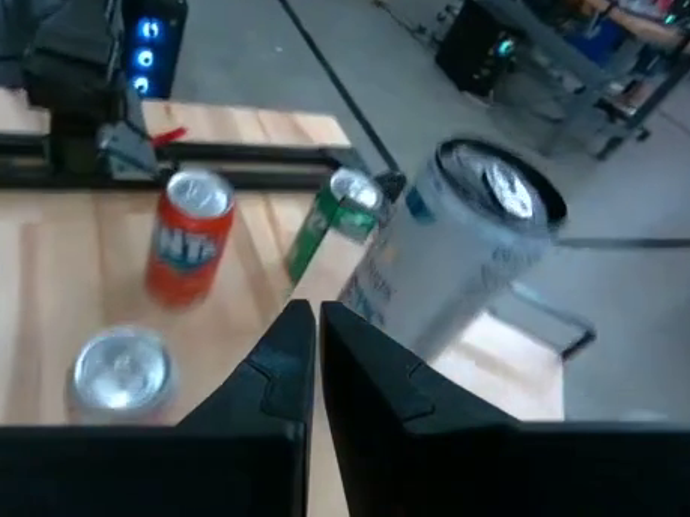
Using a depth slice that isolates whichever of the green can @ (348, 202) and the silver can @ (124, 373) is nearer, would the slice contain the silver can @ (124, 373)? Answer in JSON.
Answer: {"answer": "yes"}
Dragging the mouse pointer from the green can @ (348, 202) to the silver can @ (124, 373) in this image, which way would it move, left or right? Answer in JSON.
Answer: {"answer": "left"}
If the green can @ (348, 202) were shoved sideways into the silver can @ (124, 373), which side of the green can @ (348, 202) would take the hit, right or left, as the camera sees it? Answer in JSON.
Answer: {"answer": "left"}
